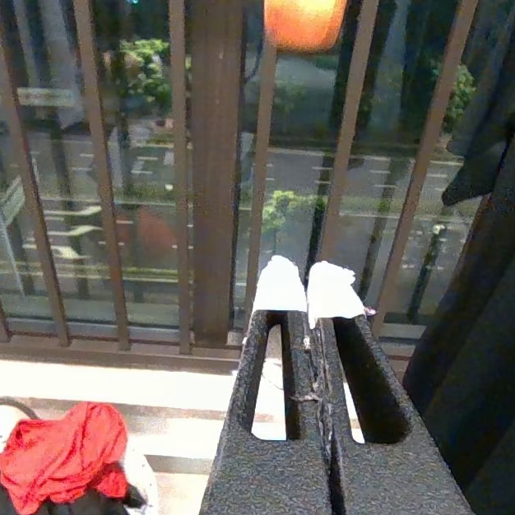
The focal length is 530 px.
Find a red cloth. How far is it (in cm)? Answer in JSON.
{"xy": [60, 455], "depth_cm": 87.3}
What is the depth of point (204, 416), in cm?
112.6
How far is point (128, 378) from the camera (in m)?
1.150
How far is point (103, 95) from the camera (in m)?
0.830
